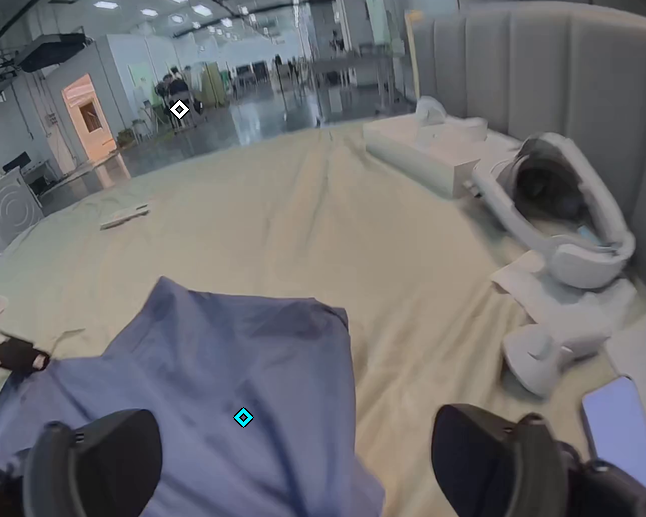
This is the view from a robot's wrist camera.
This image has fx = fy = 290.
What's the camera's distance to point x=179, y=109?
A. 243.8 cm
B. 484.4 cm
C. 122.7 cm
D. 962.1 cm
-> B
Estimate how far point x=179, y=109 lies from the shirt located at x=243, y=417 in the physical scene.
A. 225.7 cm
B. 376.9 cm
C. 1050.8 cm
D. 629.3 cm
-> D
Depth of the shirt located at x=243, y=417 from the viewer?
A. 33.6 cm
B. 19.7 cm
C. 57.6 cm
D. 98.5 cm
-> B
